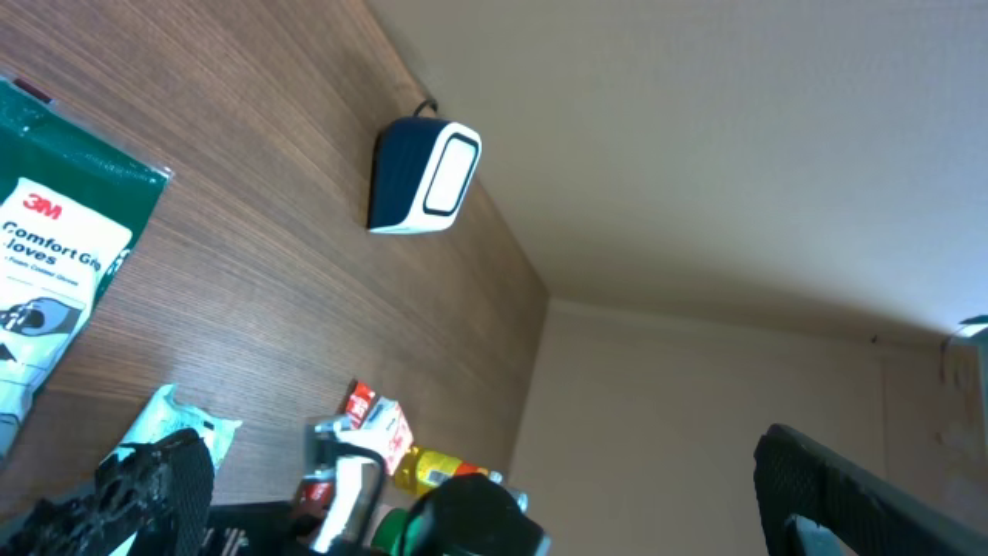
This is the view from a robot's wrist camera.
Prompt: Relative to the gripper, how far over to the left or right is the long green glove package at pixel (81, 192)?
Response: Left: 220 millimeters

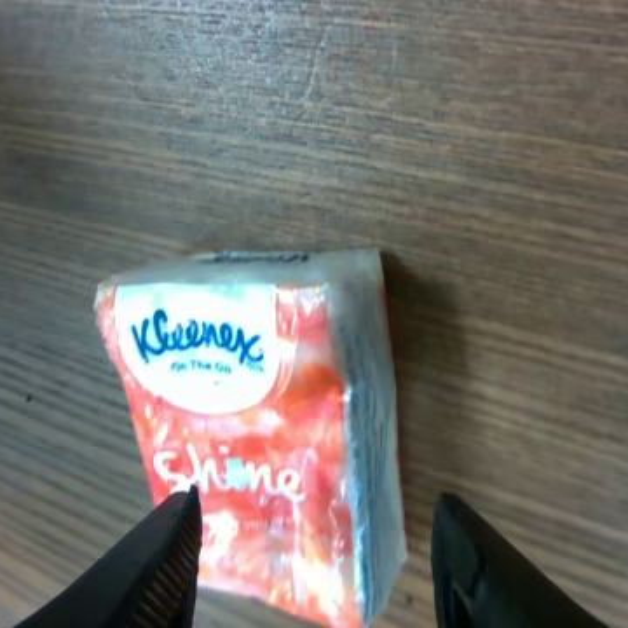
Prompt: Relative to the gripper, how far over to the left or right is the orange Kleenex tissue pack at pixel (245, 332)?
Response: Left: 12 millimeters

